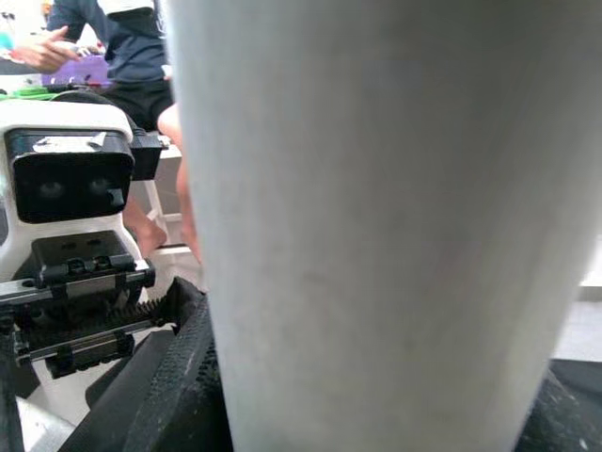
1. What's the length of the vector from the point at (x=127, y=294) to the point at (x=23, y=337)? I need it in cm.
4.2
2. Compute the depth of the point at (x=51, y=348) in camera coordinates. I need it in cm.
16.2
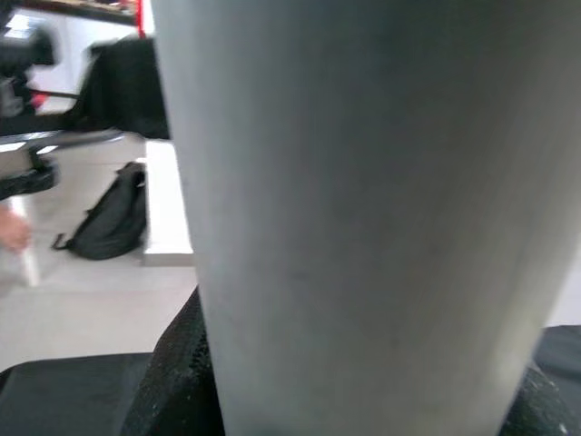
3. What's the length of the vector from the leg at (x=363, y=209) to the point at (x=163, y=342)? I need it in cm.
4.7
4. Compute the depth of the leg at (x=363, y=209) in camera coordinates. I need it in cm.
4.3
